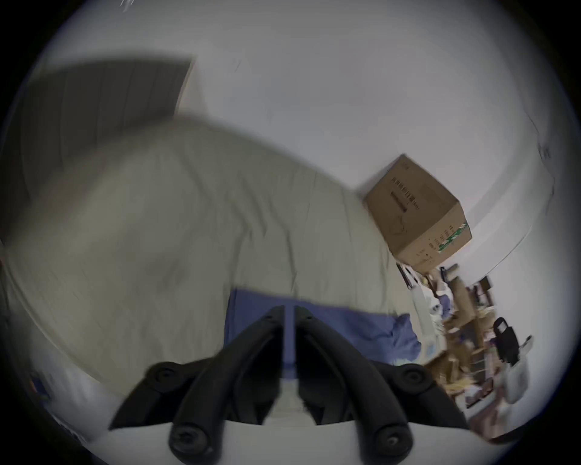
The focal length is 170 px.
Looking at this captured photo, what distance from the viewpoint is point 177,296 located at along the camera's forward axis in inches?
9.09

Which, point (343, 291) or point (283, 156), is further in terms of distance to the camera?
point (283, 156)

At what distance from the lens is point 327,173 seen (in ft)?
3.782

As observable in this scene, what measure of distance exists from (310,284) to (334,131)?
0.959 metres

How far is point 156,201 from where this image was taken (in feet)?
1.049

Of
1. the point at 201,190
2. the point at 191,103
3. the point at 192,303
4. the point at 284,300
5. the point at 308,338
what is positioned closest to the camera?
the point at 308,338

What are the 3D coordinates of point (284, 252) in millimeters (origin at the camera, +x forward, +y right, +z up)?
(433, -16, -48)

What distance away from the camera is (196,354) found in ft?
0.620

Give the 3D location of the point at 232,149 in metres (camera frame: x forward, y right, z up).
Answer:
(0.679, -0.259, 0.371)

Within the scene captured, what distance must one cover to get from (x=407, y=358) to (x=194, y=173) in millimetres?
941

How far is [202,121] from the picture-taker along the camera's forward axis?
2.554 ft

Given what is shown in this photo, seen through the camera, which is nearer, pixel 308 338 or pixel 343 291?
pixel 308 338

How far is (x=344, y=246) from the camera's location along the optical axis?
611mm

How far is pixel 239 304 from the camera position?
284 mm

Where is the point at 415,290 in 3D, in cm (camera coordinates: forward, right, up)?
(71.8, 65.6, -30.0)

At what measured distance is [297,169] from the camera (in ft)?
2.932

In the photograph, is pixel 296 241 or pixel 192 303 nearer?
pixel 192 303

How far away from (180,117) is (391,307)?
1398 millimetres

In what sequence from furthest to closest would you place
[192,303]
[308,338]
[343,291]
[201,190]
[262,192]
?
[262,192] > [343,291] > [201,190] > [192,303] > [308,338]

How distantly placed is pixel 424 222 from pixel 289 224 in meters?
0.764

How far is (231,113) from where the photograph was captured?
834 mm

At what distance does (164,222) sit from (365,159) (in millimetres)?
1207

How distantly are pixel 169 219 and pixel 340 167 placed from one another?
110.1 centimetres
